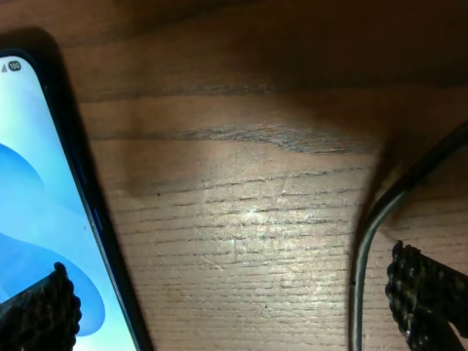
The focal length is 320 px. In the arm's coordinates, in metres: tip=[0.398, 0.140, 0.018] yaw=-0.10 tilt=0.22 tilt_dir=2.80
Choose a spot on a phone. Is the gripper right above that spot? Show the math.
Phone: pixel (0, 151)
Going straight down, the gripper lands at: (236, 240)
Gap right in the picture ≈ -0.086 m
Gap up in the picture ≈ 0.034 m
Picture right, in the arm's axes = (cos(yaw), sin(yaw)) = (cos(-0.10), sin(-0.10)) = (0.995, -0.100)
Picture up, in the arm's axes = (-sin(yaw), cos(yaw)) = (0.100, 0.995)
Move = gap right × picture right + gap up × picture up = -0.086 × (0.995, -0.100) + 0.034 × (0.100, 0.995) = (-0.082, 0.042) m
Target = tip + move = (0.398, 0.140) + (-0.082, 0.042) = (0.316, 0.182) m
Length of the move = √((-0.082)² + 0.042²) = 0.092 m
Lined up (within 0.02 m)? 0.092 ≥ 0.02, so no
